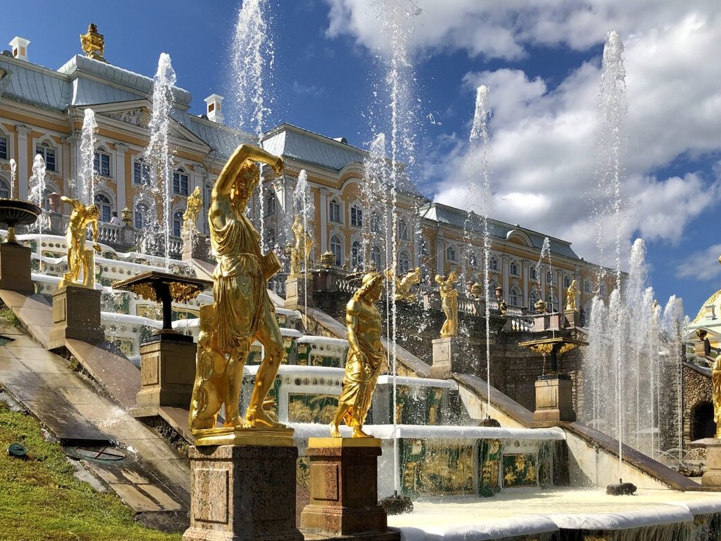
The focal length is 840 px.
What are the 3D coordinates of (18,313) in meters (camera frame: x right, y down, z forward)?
(-5.55, 0.70, 13.65)

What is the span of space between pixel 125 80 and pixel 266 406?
48.3 m

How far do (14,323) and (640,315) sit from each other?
93.4ft

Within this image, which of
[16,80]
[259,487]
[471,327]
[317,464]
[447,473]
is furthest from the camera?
[16,80]

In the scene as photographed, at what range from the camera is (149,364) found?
36.4 feet

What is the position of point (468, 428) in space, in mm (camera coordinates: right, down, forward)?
(1909, 2796, 14816)

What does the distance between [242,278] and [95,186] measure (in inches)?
1719

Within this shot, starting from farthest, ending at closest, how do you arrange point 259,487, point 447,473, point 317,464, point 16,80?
point 16,80 → point 447,473 → point 317,464 → point 259,487

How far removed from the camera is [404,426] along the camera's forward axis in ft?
44.9

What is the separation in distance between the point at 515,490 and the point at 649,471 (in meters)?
2.81

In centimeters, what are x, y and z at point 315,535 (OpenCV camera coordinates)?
(-43, 256, 810)

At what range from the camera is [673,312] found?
3922 cm

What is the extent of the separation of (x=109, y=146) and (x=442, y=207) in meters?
32.2

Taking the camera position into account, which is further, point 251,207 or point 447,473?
point 251,207

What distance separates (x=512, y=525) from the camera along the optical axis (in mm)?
9389

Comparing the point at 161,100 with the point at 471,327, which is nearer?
the point at 471,327

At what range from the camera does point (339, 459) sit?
8.40 m

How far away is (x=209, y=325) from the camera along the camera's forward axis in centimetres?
762

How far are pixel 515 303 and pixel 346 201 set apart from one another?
24.0 m

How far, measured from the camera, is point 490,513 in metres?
11.8

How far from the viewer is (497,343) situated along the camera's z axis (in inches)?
1363

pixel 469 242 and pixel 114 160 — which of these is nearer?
pixel 114 160

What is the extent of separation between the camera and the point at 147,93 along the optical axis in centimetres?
5319
